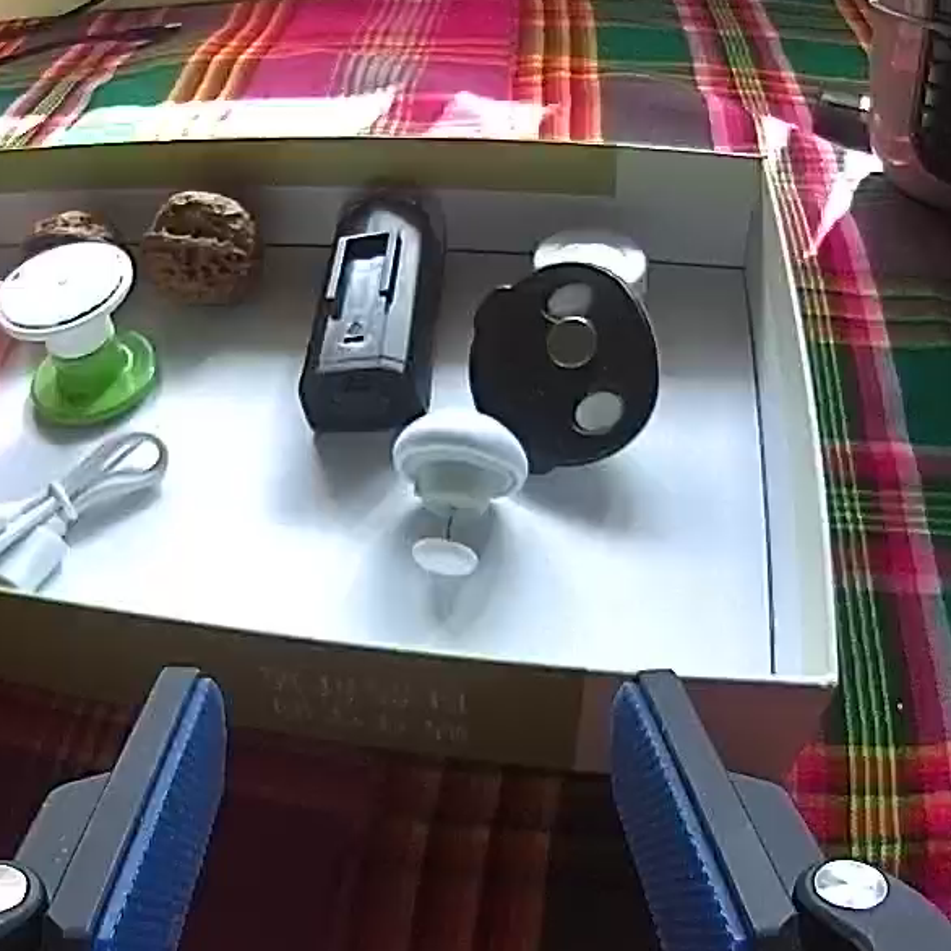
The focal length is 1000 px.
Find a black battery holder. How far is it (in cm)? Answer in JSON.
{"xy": [369, 314], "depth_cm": 21.8}
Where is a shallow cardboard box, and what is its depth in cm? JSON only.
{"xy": [547, 711], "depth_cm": 14.6}
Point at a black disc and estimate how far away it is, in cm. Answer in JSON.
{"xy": [563, 362], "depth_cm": 19.9}
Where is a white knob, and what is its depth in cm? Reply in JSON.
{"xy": [461, 476], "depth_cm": 18.7}
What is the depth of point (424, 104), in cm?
32.3
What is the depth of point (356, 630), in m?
0.186
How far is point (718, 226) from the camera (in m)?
0.239
